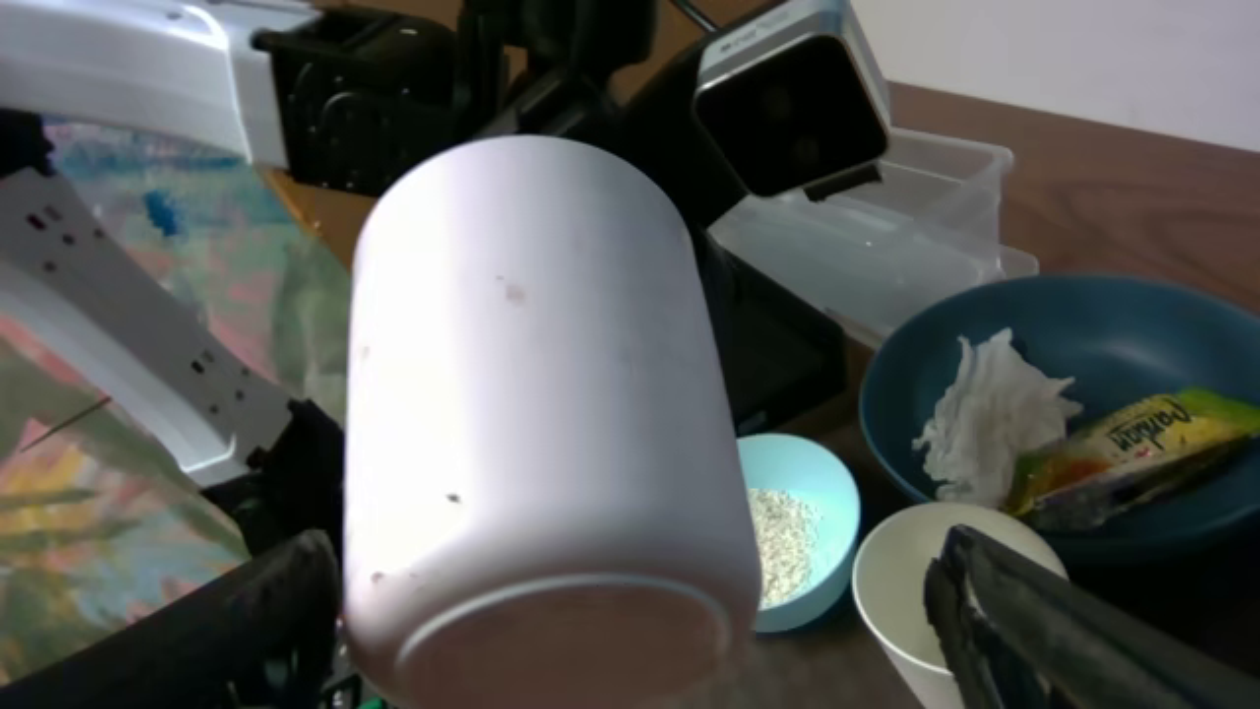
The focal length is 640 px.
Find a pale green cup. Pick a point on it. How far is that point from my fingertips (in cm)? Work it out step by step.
Where the fingertips would meet: pixel (622, 586), depth ≈ 9.5 cm
Pale green cup: pixel (827, 491), depth ≈ 36.7 cm
Forward = object depth − fingertip depth = 36.7 − 9.5 = 27.2 cm
Right of the fingertips ≈ 11.8 cm
Down from the fingertips ≈ 4.6 cm
Straight-line distance = √(forward² + right² + down²) = √(27.2² + 11.8² + 4.6²) = 30.0 cm
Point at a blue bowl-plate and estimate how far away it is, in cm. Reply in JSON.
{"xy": [1066, 355], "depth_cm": 39.5}
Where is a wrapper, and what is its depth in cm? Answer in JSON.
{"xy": [1138, 438], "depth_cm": 32.7}
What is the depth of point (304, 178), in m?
0.26
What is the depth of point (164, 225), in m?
0.87
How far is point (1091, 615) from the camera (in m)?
0.07
